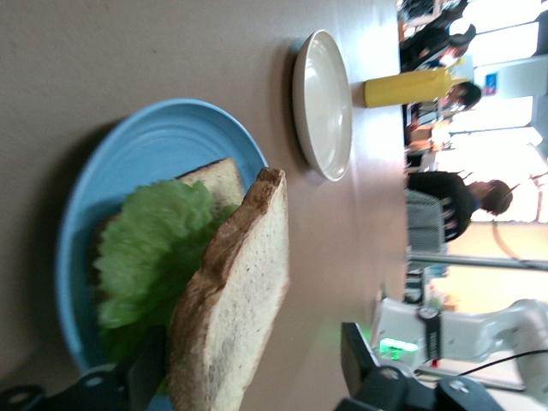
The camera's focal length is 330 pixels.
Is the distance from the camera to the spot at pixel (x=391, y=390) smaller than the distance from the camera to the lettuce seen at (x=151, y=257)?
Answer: yes
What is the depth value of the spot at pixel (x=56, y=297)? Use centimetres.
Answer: 16.3
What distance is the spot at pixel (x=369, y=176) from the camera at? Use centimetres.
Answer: 79.8
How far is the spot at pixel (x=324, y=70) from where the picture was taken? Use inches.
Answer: 19.2
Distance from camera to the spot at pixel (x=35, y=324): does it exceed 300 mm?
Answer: no
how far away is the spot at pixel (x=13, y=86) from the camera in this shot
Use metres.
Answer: 0.147
